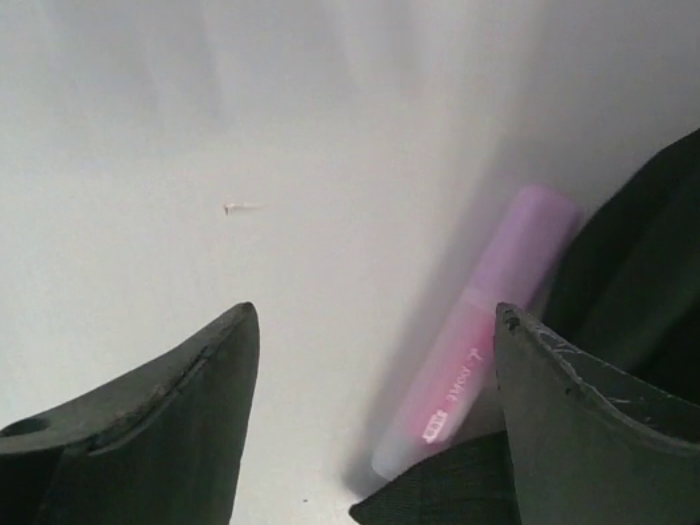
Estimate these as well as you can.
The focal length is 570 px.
What's the distance between the spot at (60, 51) and the spot at (530, 249), in meters?
=> 0.162 meters.
What is the distance between the camera and the spot at (218, 397), in meters?
=> 0.112 meters.
How far off is the spot at (278, 416) from the spot at (312, 448), in meters?
=> 0.018 meters.
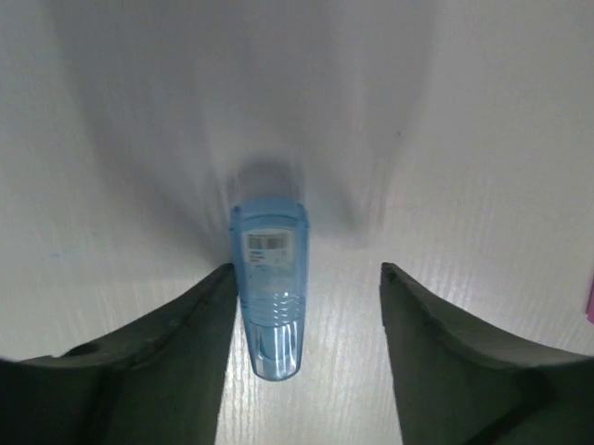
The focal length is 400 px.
What's the distance between the spot at (96, 163) and the spot at (465, 31), in meters?
=> 0.122 meters.
What is the distance between the camera and the spot at (548, 247), in meters?
=> 0.178 meters.
How far off is the spot at (198, 378) from the spot at (548, 247), in meters?
=> 0.165 meters.
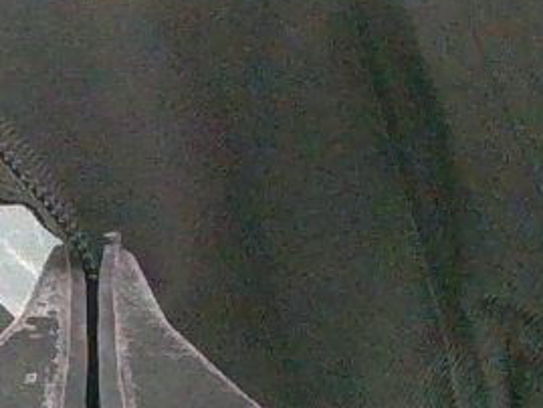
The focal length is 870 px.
What's the distance between the spot at (497, 134) and the spot at (503, 196), in meters?
=> 0.014 meters.
What is the distance between the camera and the spot at (166, 277), in meters?
=> 0.224 meters.
How far off is the spot at (81, 128) from the spot at (443, 263), in meters?
=> 0.100 meters.
